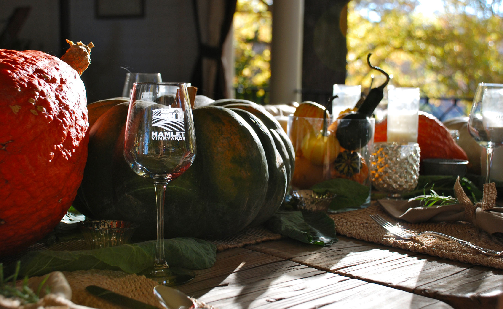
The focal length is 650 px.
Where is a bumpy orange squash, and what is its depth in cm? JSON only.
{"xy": [429, 139], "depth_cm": 136.0}
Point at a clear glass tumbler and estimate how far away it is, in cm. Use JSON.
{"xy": [327, 153], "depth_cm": 114.3}
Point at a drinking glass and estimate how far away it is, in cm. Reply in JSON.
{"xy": [160, 153], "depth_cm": 77.8}
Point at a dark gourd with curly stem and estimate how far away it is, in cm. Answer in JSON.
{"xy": [359, 127], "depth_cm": 113.4}
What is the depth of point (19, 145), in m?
0.771
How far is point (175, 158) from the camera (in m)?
0.785
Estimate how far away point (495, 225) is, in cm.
94.1
